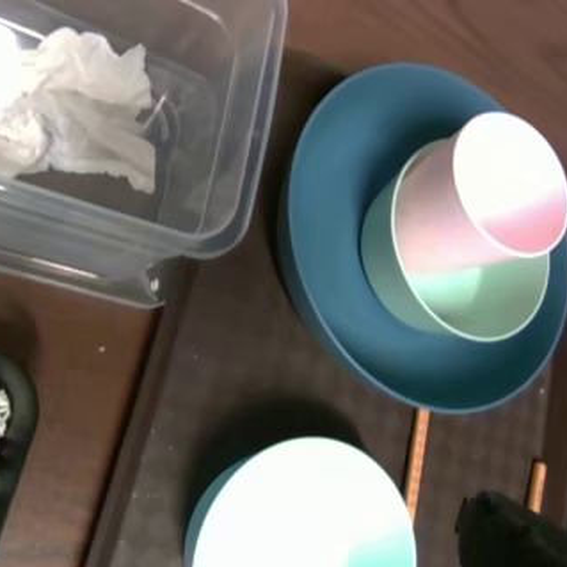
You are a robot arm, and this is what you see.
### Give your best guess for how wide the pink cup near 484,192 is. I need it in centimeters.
8.7 centimeters

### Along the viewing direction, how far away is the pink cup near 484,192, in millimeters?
307 millimeters

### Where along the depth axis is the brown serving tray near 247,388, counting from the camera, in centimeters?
32.0 centimeters

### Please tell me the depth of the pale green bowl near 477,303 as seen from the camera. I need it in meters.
0.343 meters

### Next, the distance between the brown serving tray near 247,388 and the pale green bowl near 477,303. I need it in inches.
5.8 inches

